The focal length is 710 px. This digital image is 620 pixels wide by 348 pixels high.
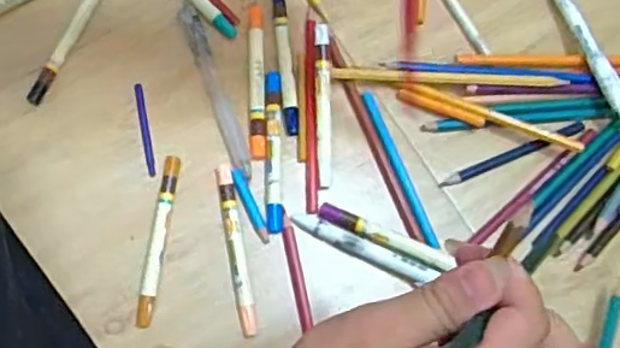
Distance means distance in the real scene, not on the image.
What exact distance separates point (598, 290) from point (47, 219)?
0.357 meters

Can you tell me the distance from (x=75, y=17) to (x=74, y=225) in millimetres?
147

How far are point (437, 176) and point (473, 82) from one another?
70 millimetres

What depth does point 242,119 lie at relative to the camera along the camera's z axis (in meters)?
0.471

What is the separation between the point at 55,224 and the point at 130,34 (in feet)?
0.464

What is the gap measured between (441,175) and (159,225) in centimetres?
19.0

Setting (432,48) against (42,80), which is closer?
(42,80)

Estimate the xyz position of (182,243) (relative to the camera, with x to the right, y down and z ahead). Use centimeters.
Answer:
(-8.3, 4.5, 45.4)

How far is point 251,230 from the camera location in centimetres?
45.8

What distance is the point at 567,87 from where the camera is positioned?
496 mm

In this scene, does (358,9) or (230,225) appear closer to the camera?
(230,225)

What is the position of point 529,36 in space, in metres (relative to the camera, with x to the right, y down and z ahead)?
(0.156, -0.099, 0.519)

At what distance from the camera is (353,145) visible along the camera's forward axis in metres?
0.486

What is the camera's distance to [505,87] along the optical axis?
1.631 ft

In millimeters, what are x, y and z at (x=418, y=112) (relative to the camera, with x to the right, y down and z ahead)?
(73, -42, 491)

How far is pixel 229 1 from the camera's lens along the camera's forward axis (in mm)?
497

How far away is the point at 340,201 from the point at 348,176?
0.019m

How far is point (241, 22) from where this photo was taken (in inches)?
19.48

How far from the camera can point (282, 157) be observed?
47.1cm

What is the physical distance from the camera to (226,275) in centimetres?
45.1

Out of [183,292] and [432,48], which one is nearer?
[183,292]
